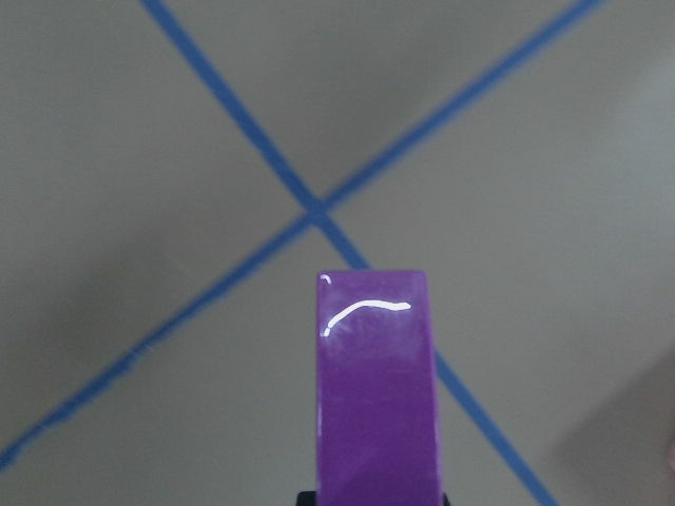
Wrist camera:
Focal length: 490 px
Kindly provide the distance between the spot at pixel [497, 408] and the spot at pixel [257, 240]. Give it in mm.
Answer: 192 millimetres
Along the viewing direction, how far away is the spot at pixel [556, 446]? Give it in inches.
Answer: 13.1 inches
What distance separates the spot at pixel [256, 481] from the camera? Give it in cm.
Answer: 31.9 centimetres
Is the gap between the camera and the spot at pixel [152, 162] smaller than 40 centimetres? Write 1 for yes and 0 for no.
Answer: 1
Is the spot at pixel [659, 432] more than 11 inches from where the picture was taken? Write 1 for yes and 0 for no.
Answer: 1
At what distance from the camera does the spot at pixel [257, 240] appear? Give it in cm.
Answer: 30.2 centimetres
